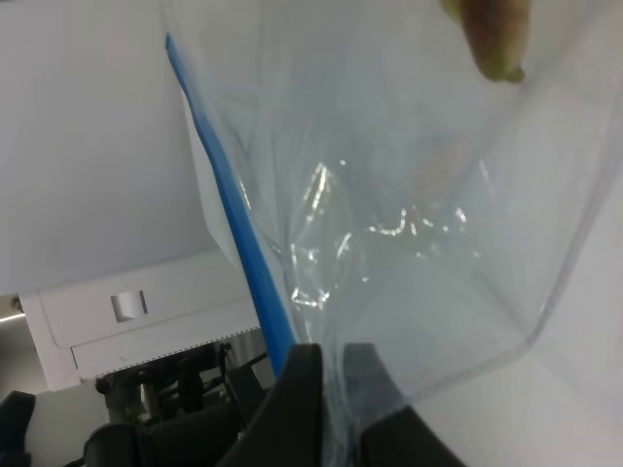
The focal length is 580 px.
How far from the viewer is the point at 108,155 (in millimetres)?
783

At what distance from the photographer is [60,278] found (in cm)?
93.0

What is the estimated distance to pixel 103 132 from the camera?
75.6cm

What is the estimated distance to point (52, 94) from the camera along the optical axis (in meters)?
0.70

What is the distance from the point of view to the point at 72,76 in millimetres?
688

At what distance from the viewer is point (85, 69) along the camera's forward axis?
0.69 m

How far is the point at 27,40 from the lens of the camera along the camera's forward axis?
646 millimetres

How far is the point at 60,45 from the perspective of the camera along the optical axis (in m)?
0.66
